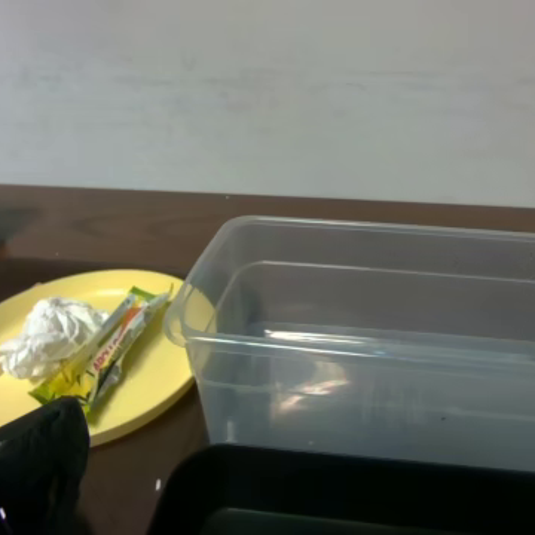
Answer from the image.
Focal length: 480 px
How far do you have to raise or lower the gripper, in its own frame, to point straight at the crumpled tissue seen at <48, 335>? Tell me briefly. Shift 0.109 m down.
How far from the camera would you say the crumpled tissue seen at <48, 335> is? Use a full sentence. The z-distance from the camera to the crumpled tissue seen at <48, 335> is 0.329 m.
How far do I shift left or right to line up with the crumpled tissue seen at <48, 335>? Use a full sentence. Measured sideways from the fingers, the position of the crumpled tissue seen at <48, 335> is 0.187 m left.
